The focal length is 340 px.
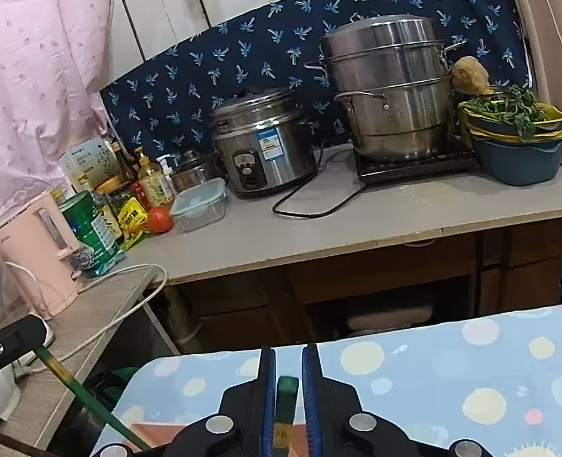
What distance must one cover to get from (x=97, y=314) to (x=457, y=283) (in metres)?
0.882

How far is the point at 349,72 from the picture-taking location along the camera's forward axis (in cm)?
67.2

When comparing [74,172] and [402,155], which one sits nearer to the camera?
[402,155]

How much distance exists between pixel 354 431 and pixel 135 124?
1.316 meters

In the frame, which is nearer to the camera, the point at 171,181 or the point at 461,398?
the point at 461,398

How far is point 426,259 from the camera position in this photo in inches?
26.80

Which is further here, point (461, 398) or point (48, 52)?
point (48, 52)

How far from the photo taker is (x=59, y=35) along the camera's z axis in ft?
2.713

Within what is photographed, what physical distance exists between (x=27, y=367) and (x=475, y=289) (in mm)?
980

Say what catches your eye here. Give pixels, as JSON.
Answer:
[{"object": "dark red stick", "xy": [25, 449]}]

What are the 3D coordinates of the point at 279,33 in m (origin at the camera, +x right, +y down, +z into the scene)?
(-0.008, -0.607, 0.939)

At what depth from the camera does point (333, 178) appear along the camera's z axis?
2.914 ft

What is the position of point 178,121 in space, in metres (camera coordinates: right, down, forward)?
(-0.365, -0.389, 1.151)

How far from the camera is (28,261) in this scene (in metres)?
0.585

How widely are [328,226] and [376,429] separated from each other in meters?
0.594

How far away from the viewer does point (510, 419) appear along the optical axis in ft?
0.787

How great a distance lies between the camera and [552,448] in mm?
189

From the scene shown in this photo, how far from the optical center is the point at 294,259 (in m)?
0.602
